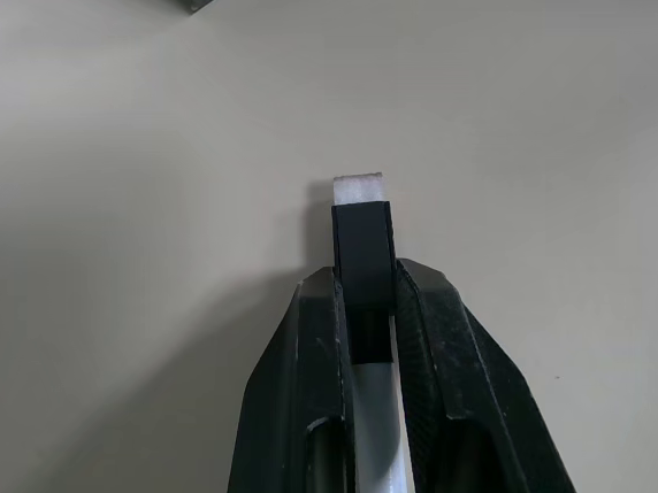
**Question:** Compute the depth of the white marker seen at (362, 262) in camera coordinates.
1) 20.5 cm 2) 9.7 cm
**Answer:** 2

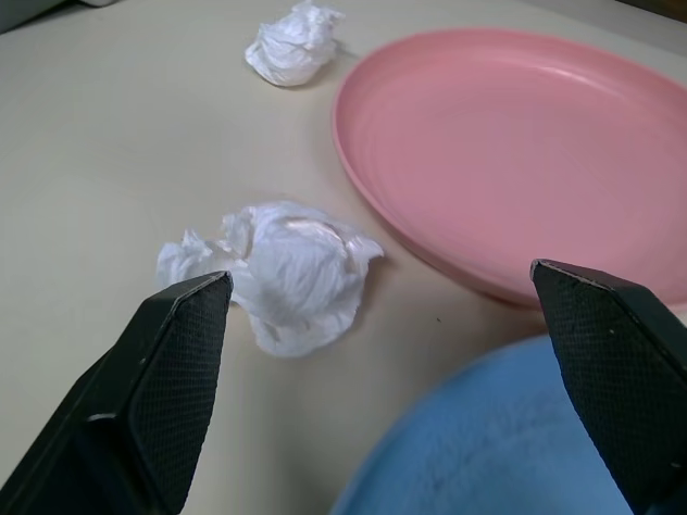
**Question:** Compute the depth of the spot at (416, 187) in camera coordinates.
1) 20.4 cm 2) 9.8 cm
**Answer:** 1

